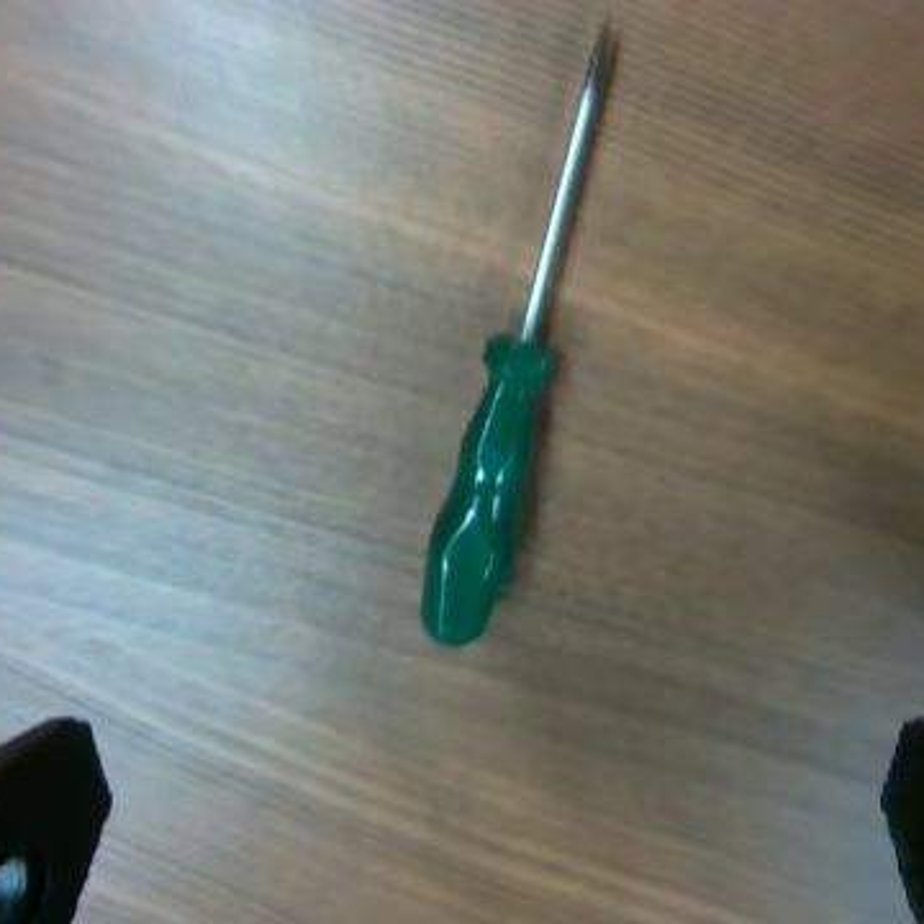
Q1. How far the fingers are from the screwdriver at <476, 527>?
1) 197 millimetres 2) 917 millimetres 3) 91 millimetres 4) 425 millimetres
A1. 3

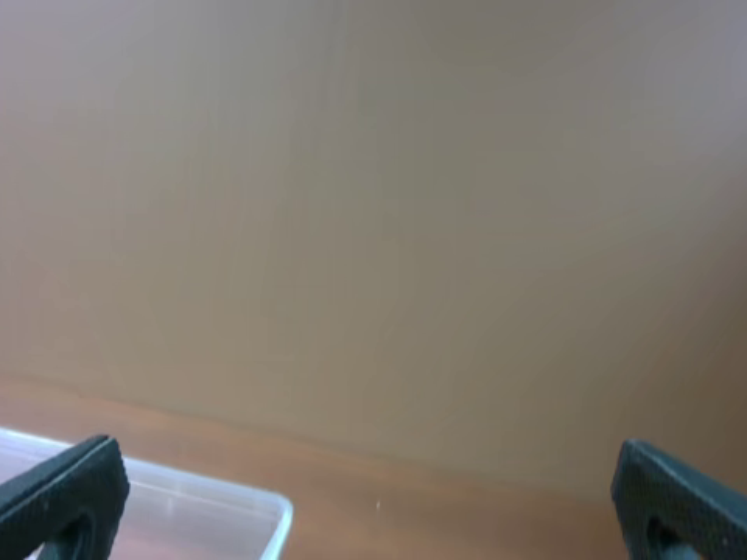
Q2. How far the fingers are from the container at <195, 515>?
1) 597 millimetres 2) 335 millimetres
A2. 2

